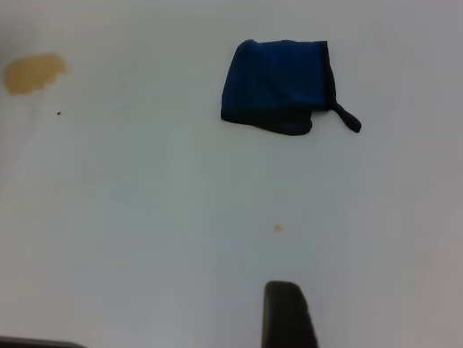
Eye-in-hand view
I'd like the distance from the camera to the stain @ (x=35, y=72). Answer in millimeters. About 624 mm
how long is the stain @ (x=35, y=72)
Answer in millimeters. About 73 mm
Say the depth of the rag @ (x=278, y=85). Answer in millimeters. About 598 mm
